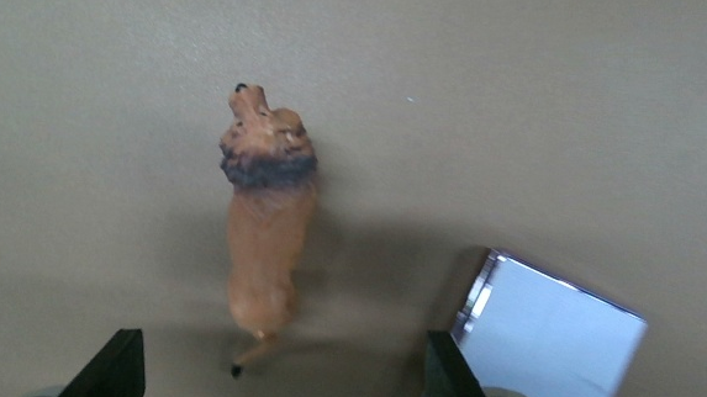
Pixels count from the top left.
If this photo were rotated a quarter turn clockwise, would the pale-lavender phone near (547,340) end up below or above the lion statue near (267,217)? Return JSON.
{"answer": "below"}

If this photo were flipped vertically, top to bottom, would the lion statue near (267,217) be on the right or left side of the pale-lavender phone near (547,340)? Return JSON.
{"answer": "left"}

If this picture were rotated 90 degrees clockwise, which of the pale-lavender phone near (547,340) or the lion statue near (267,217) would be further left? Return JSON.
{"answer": "the pale-lavender phone"}

